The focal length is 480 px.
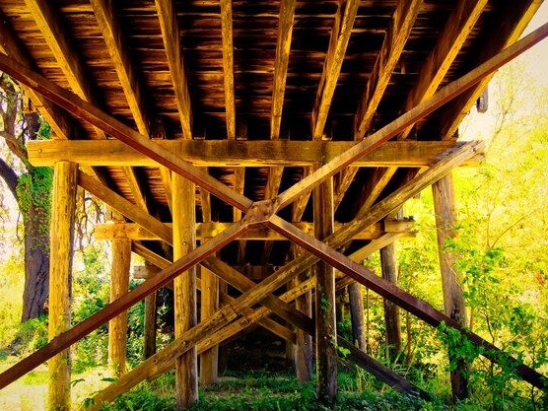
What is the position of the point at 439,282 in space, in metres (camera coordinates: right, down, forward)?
(3.79, 1.77, 11.07)

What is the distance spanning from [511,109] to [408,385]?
552 inches

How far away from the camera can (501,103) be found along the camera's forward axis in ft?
54.8

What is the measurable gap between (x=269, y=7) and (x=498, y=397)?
413cm

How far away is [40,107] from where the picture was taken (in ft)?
16.2

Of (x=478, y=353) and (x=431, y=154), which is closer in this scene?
(x=478, y=353)

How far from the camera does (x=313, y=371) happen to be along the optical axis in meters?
11.5

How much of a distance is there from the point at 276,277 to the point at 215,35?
2840 millimetres

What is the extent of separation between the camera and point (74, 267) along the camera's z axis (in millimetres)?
16994

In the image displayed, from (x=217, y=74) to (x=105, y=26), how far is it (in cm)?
148

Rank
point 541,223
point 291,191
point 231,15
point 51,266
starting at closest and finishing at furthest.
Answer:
1. point 231,15
2. point 291,191
3. point 51,266
4. point 541,223

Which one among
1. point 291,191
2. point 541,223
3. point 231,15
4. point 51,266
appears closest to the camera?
point 231,15

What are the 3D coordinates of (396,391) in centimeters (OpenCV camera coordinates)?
(149, 227, 586)

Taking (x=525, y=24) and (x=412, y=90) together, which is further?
(x=412, y=90)

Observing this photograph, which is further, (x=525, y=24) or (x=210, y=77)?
(x=210, y=77)

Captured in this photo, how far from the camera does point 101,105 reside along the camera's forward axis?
5374mm

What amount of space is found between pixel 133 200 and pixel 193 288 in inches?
155

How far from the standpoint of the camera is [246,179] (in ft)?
25.7

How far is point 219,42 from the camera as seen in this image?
14.9 feet

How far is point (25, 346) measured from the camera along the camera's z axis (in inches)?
549

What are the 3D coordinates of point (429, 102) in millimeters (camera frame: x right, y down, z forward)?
(1329, -887, 4123)

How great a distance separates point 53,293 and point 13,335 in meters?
11.4

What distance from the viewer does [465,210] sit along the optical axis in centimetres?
813
